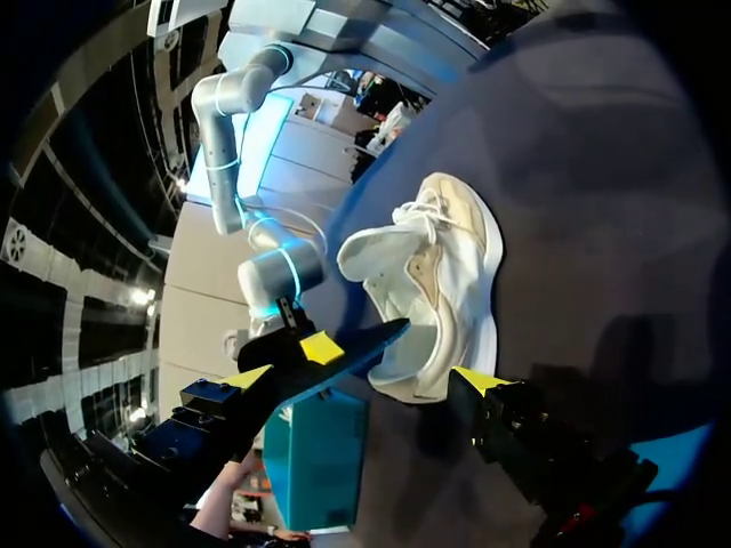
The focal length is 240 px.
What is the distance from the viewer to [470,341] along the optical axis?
199 millimetres

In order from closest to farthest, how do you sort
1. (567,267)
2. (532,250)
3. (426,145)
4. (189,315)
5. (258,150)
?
(567,267), (532,250), (426,145), (258,150), (189,315)

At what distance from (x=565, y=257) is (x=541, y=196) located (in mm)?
75

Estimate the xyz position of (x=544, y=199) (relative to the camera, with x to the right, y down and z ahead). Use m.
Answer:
(0.193, -0.086, 0.194)

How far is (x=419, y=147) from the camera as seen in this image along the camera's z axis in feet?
1.474

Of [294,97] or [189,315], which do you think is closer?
[189,315]

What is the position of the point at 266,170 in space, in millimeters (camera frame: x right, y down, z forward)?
(-1009, -1143, 2201)

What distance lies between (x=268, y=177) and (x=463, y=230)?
8.124 feet

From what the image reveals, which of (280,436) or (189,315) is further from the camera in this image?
(189,315)

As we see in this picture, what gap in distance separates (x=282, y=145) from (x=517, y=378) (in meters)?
2.838

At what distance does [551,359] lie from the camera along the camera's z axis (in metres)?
0.160

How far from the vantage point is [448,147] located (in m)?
0.362

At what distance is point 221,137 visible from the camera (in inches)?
17.32

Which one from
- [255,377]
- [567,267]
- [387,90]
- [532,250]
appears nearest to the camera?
[255,377]

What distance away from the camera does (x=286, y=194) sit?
7.375 feet

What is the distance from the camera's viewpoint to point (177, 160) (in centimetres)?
451.0

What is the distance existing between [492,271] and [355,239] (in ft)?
0.497

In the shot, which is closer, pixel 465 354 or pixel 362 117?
pixel 465 354

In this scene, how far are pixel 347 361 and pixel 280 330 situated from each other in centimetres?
13.0

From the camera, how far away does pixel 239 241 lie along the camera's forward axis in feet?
6.665

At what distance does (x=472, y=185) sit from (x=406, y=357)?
249 millimetres

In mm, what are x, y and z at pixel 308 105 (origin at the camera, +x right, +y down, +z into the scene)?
(-727, -2335, 2562)

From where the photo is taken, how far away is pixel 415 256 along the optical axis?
8.14 inches
